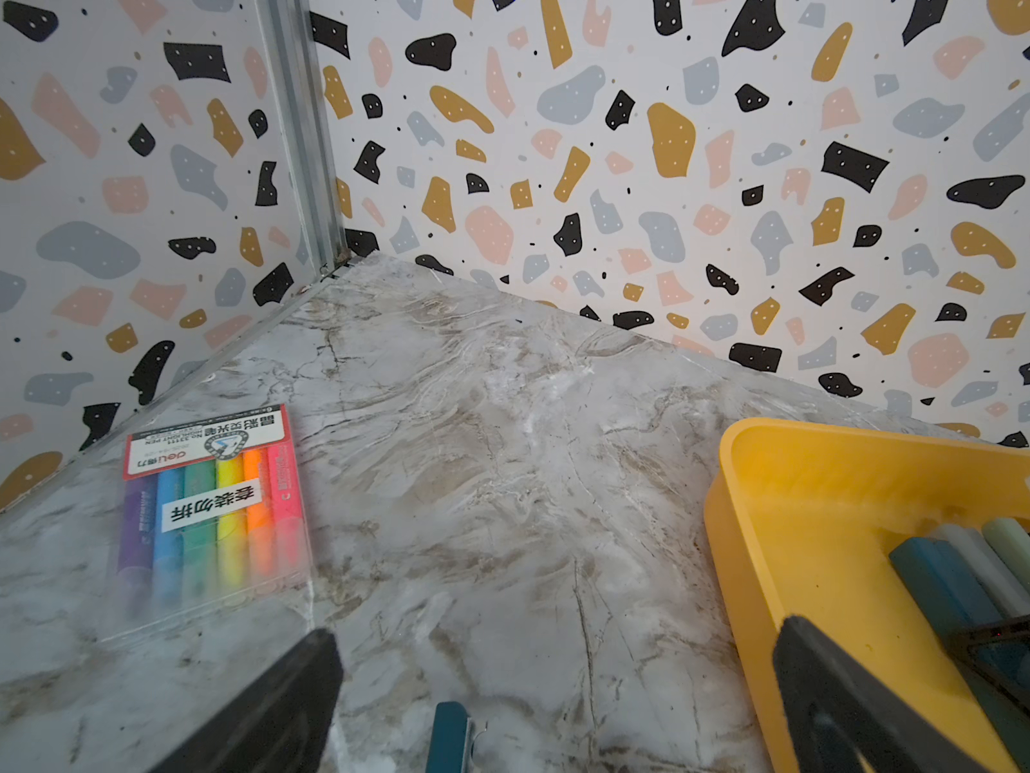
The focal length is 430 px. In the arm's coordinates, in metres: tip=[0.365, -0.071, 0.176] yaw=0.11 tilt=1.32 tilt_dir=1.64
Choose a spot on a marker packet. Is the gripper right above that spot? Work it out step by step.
Marker packet: at (212, 509)
Where the gripper would land: below the picture
Offset right in the picture ≈ -0.177 m
Offset up in the picture ≈ 0.116 m
Picture right, in the arm's axes = (cos(yaw), sin(yaw)) = (cos(0.11), sin(0.11)) = (0.994, 0.110)
Picture up, in the arm's axes = (-sin(yaw), cos(yaw)) = (-0.110, 0.994)
Move = offset right * picture right + offset up * picture up = -0.177 * (0.994, 0.110) + 0.116 * (-0.110, 0.994) = (-0.189, 0.096) m
Goal = tip + move = (0.365, -0.071) + (-0.189, 0.096) = (0.176, 0.025) m
Length of the move = sqrt((-0.189)^2 + 0.096^2) = 0.212 m
Lined up (within 0.02 m)? 0.212 >= 0.02, so no
